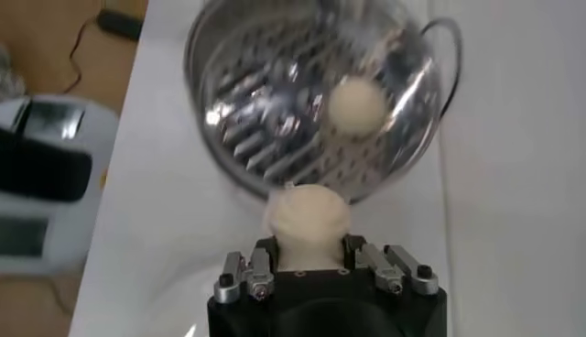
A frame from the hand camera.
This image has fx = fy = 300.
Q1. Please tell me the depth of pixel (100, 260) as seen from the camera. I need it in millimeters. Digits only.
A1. 449

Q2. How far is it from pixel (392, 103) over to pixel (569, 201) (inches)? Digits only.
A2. 18.7

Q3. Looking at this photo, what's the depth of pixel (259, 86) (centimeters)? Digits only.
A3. 40.4

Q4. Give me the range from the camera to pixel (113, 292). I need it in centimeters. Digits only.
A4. 44.0

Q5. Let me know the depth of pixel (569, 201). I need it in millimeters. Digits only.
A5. 588

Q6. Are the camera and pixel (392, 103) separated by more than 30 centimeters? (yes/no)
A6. Yes

